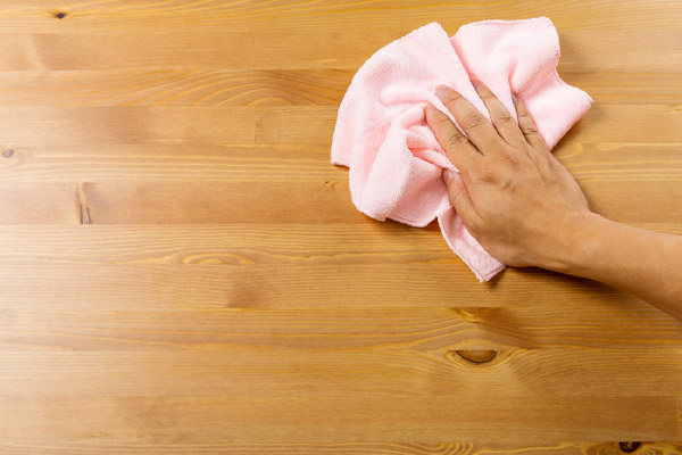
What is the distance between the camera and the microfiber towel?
54.2 centimeters.
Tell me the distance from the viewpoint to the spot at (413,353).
55.1 centimeters.
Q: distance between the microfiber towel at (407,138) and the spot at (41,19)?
36.9 centimeters.
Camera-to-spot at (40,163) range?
58.4 centimeters.
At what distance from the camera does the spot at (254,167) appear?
58.2 centimeters.
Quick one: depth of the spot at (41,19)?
61.7 centimeters.
